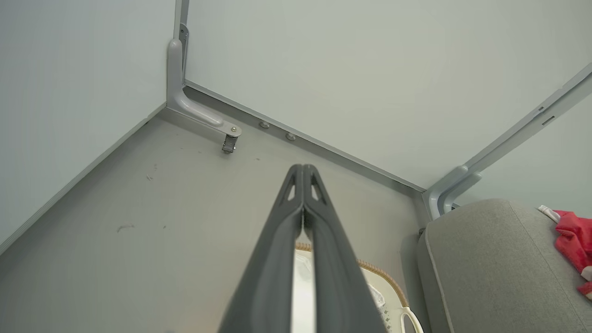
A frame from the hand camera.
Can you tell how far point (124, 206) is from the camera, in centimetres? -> about 48.0 cm
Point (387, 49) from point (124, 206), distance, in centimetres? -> about 73.2 cm
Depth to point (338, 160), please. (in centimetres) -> about 90.2 cm
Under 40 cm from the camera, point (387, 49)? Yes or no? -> no
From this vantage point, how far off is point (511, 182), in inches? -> about 30.6 in
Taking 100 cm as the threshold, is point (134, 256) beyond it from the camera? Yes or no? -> no
